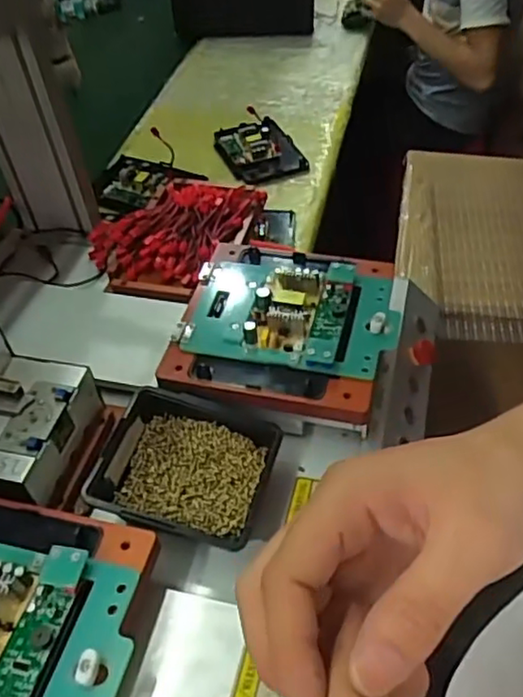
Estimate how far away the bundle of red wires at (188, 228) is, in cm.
80.0
